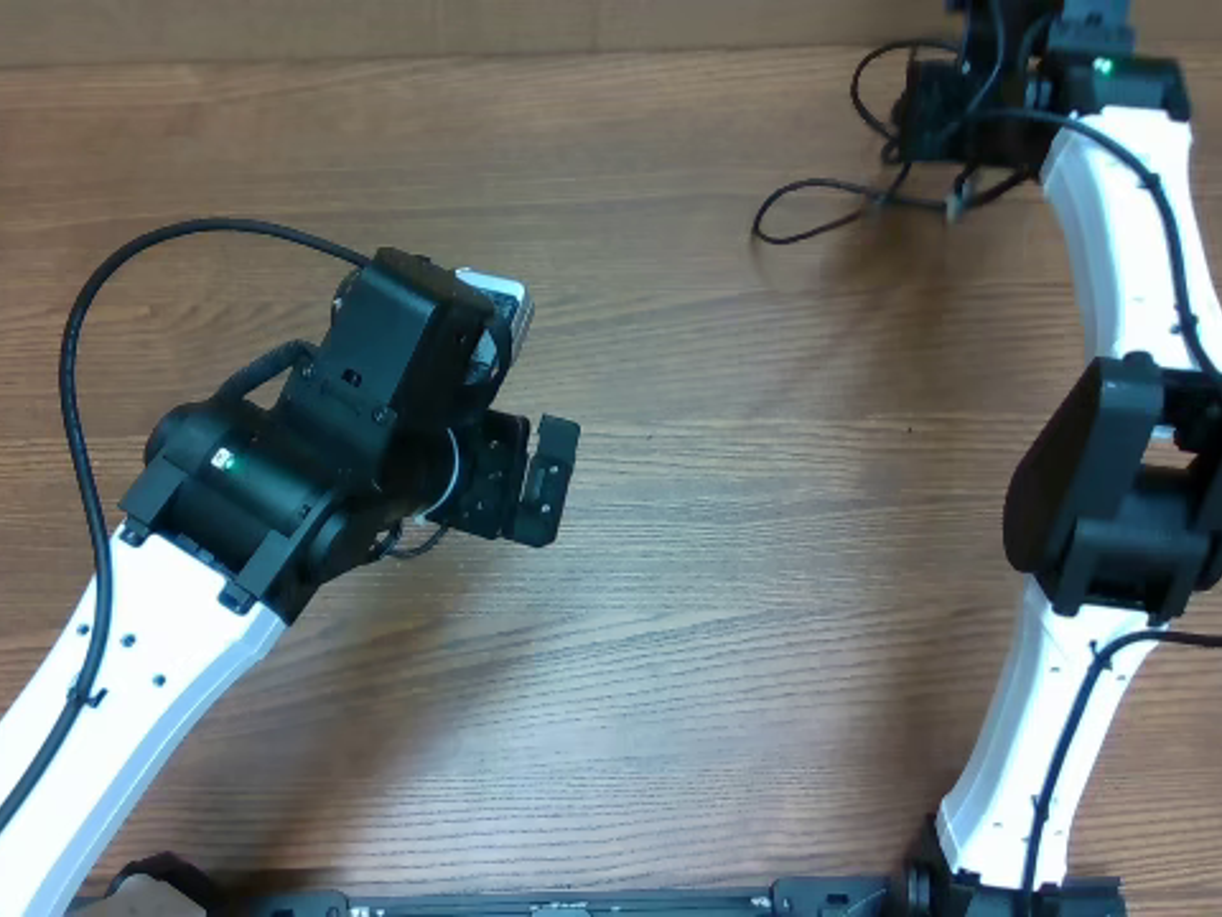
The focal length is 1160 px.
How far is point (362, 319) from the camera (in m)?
0.467
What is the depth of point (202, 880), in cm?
70.7
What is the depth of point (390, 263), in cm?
46.5
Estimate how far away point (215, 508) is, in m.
0.423
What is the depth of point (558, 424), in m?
0.598
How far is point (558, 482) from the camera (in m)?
0.593
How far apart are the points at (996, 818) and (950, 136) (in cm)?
46.0
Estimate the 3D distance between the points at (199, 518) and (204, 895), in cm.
35.9
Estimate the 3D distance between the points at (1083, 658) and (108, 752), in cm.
48.0
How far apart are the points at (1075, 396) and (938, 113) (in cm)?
34.3
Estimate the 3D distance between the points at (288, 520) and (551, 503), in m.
0.203
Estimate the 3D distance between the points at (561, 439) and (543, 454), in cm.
1.2
